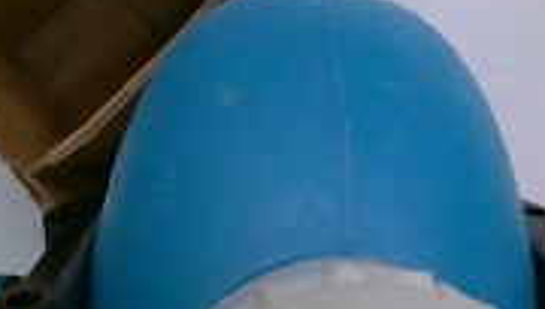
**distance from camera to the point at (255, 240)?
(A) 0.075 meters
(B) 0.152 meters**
A

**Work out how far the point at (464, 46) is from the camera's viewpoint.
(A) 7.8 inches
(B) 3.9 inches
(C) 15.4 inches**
C

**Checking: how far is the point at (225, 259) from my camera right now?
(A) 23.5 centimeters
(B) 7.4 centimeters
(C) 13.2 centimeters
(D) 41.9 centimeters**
B

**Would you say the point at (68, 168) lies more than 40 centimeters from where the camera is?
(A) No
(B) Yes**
A

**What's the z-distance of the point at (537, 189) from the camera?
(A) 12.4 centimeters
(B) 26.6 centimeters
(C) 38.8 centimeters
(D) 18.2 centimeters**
C

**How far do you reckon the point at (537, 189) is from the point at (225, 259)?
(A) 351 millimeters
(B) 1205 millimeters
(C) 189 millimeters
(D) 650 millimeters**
A

